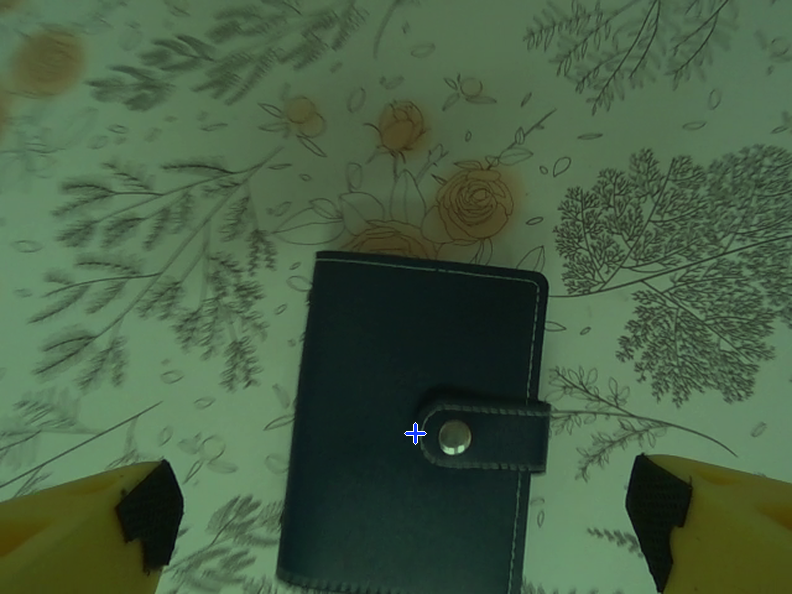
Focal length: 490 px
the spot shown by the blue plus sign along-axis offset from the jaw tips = 4.4 cm.
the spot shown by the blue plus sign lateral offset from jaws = Right: 0.4 cm.
